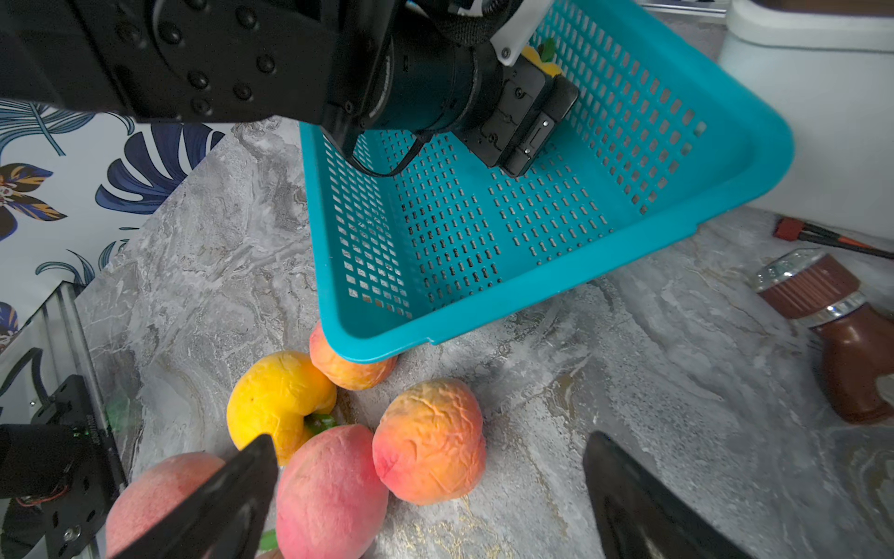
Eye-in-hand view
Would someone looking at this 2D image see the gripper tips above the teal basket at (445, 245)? no
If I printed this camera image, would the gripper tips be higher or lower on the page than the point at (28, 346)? lower
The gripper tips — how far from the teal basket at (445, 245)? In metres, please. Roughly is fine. 0.22 m
